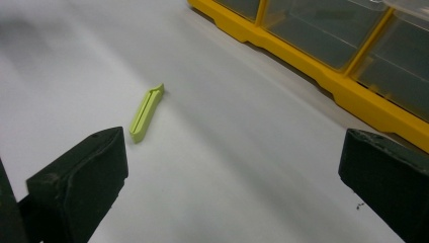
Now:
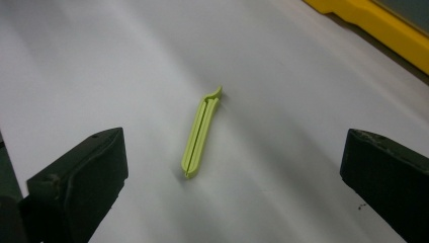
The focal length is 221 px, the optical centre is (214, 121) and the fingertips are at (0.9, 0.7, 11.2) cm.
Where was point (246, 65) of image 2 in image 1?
[183, 72]
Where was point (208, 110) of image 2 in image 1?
[152, 98]
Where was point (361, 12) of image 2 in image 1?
[262, 39]
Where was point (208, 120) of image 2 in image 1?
[150, 103]
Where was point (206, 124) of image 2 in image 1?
[149, 105]
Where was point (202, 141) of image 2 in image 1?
[146, 115]
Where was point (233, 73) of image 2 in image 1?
[173, 77]
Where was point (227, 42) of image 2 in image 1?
[170, 58]
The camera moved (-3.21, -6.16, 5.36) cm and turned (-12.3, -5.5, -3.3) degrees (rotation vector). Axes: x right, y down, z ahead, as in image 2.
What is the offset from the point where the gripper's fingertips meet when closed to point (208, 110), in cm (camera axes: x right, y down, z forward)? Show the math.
Match in image 1: (152, 98)
Lens distortion: small
Corrected for the turn = (152, 98) rotated by (12.3, 5.5, 3.3) degrees = (175, 46)
Disparity in y = 46 − 110 = -64 px
Pixels from centre = 46 − 121 = -75 px
Depth = (focal length × move down − pixels from centre × move ahead) / disparity = (221 × (-6.16) − (-75) × 5.36) / (-64) = (-1361.36 − (-402)) / (-64) = -959.36 / (-64) = 15.0 cm
Right of the camera = (x − centre x) × depth / focal length = (208 − 214) × 15.0 / 221 = -0.4 cm
Down from the camera = (y − centre y) × depth / focal length = (110 − 121) × 15.0 / 221 = -0.7 cm
Offset = (right, down, depth) − fingertips = (-0.4, -0.7, 15.0) − (0.9, 0.7, 11.2) = (-1.3, -1.4, 3.8) cm
Would closing now pinch that exact spot? no
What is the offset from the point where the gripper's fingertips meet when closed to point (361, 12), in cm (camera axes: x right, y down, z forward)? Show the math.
Match in image 1: (262, 39)
Lens distortion: small
Corrected for the turn = (262, 39) rotated by (12.3, 5.5, 3.3) degrees = (299, -20)
Disparity in x = 299 − 361 = -62 px
Pixels from centre = 299 − 214 = 85 px
Depth = (focal length × move right − pixels from centre × move ahead) / disparity = (221 × (-3.21) − 85 × 5.36) / (-62) = (-709.41 − 455.6) / (-62) = -1165.01 / (-62) = 18.8 cm
Right of the camera ≈ 12.7 cm
Down from the camera ≈ -9.3 cm
Offset = (right, down, depth) − fingertips = (12.7, -9.3, 18.8) − (0.9, 0.7, 11.2) = (11.8, -10.0, 7.6) cm
Would closing now pinch that exact spot? no
